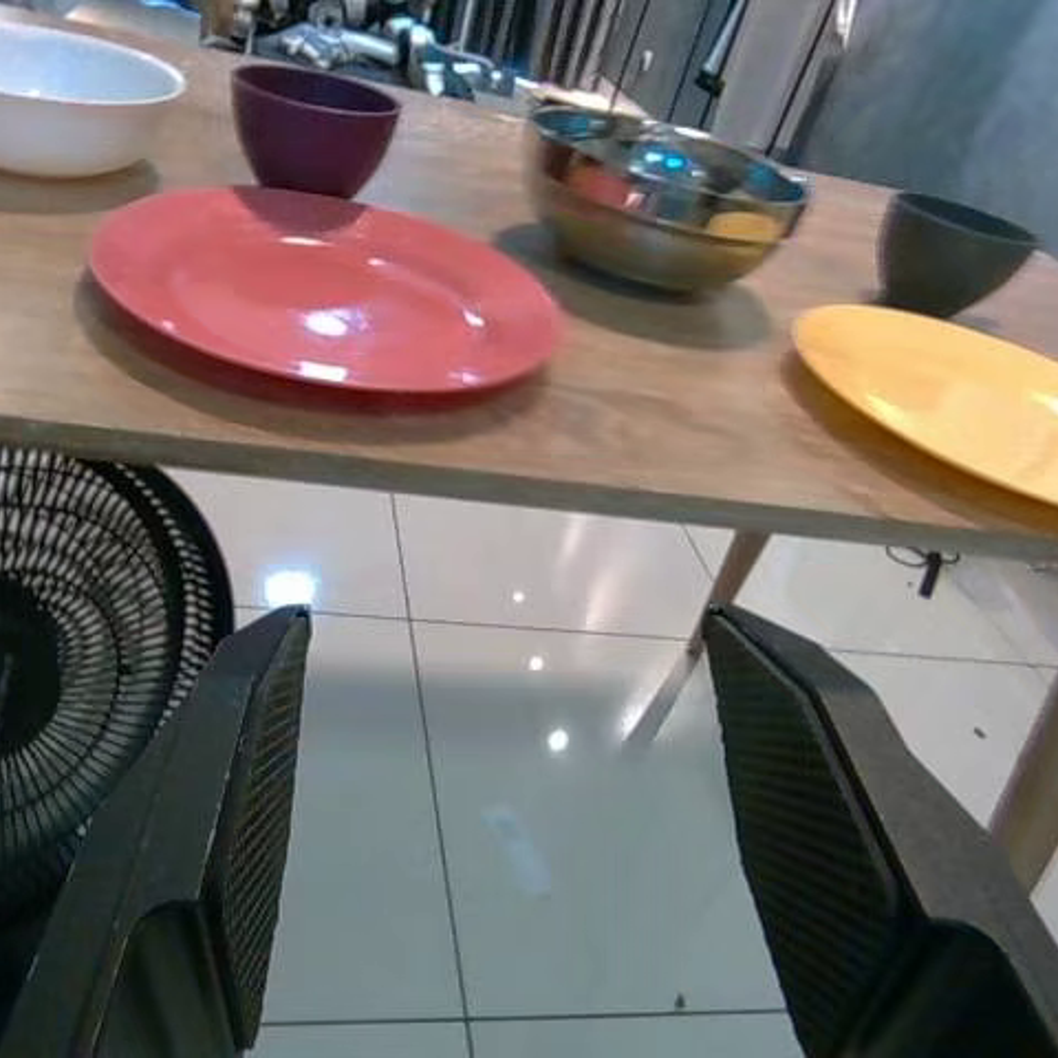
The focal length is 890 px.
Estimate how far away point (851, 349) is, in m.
0.514
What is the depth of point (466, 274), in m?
0.482
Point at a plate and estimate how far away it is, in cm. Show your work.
Pixel: (289, 285)
Edges: (95, 241), (557, 340)
Span in the image = √((557 − 95)² + (340 − 241)²) = 472 px
True span ≈ 21.8 cm
Depth = focal length × true span / span in the image = 890 × 21.8 / 472 = 41.1 cm
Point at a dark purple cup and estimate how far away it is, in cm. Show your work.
Pixel: (294, 122)
Edges: (237, 120), (389, 143)
Span in the image = √((389 − 237)² + (143 − 120)²) = 154 px
True span ≈ 8.6 cm
Depth = focal length × true span / span in the image = 890 × 8.6 / 154 = 49.7 cm
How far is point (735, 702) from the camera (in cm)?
9.6
